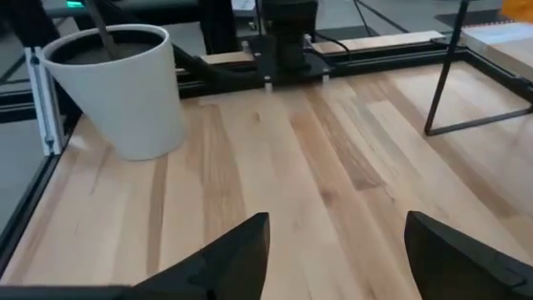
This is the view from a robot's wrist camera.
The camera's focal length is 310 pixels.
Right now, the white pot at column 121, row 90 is 336 millimetres from the gripper tips.
